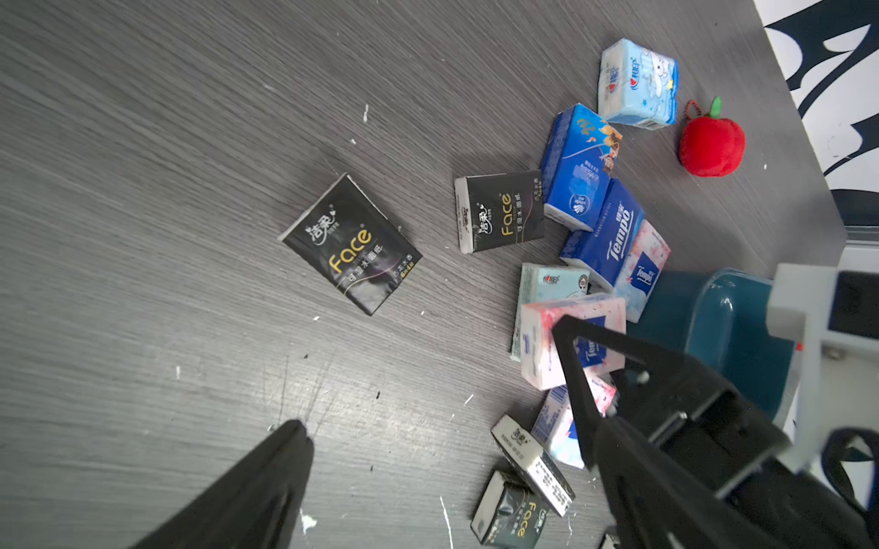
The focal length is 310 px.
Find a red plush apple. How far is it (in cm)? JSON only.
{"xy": [712, 142], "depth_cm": 29.6}
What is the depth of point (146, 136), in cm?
14.2
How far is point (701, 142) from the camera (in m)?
0.299
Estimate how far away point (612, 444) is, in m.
0.091
